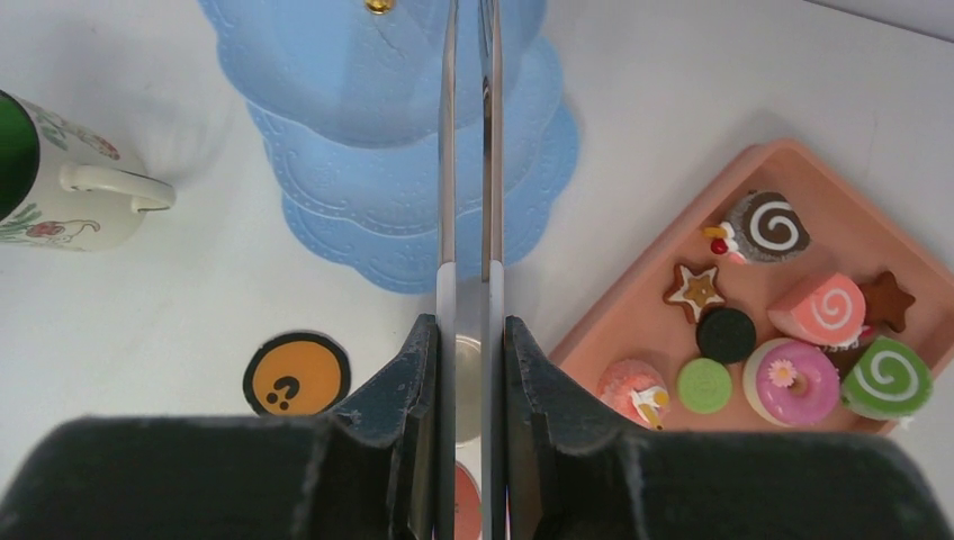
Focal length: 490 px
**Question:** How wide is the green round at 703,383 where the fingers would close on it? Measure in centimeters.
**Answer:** Maybe 4.4 centimeters.

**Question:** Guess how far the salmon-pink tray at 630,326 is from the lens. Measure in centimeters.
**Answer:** Its depth is about 40.6 centimeters.

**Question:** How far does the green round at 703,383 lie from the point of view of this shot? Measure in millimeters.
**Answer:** The camera is 395 millimeters from the green round at 703,383.

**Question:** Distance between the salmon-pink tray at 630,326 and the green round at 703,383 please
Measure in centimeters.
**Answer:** Roughly 7.4 centimeters in a straight line.

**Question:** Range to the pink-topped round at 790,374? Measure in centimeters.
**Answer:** 36.8 centimeters, roughly.

